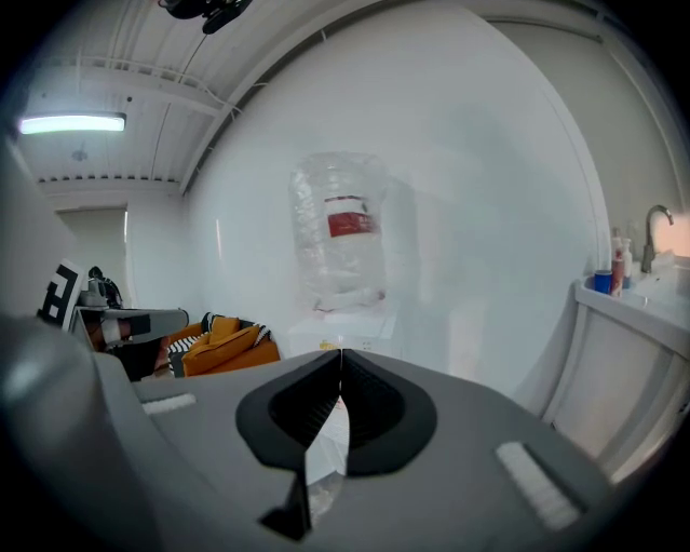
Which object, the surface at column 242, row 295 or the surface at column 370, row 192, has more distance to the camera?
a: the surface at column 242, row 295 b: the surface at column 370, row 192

a

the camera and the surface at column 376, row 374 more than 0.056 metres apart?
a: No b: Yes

b

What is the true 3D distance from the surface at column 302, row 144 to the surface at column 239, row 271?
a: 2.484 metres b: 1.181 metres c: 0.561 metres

b

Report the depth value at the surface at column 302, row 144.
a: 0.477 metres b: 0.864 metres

b

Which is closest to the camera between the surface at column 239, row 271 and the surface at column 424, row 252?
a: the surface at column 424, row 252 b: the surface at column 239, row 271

a

